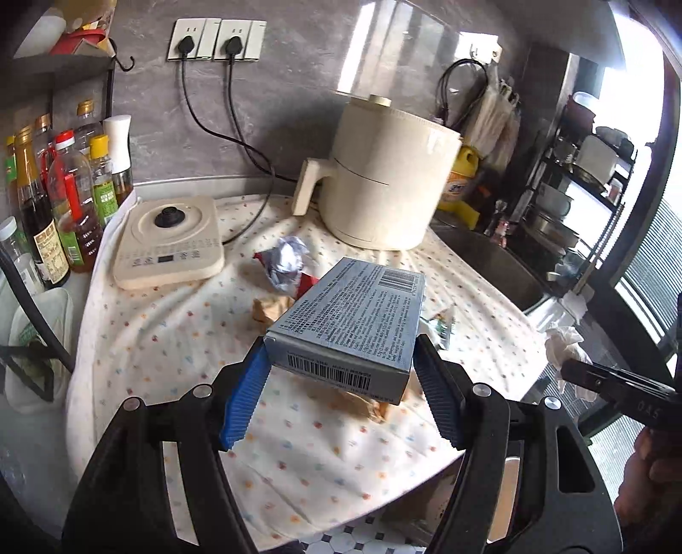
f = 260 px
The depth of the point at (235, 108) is 0.406 meters.
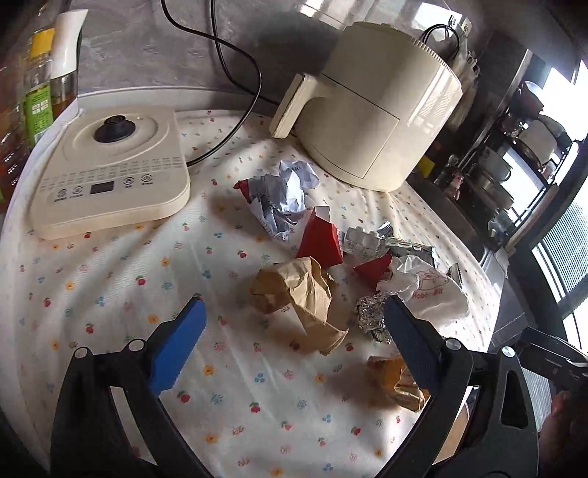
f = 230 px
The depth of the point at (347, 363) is 0.155 meters.
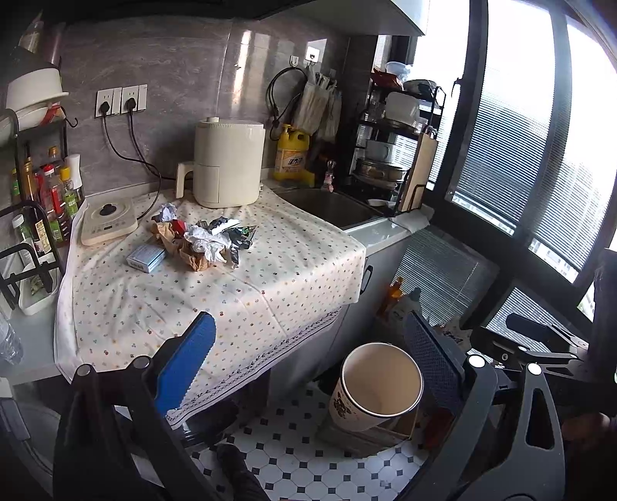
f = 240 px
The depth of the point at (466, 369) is 0.066 meters.
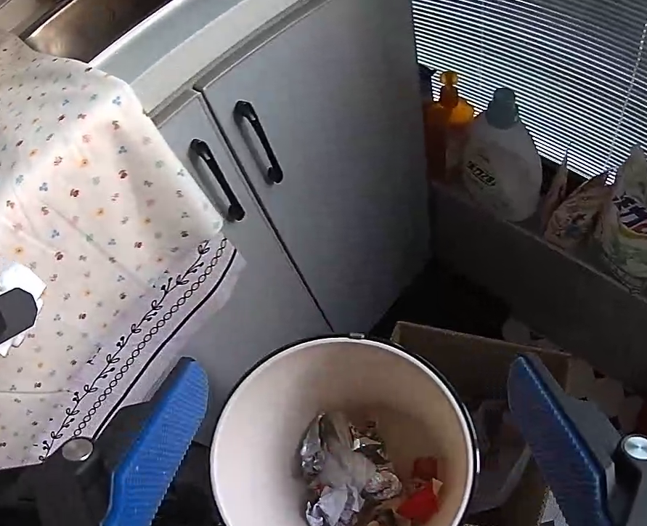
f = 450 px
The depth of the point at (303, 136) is 0.524 meters.
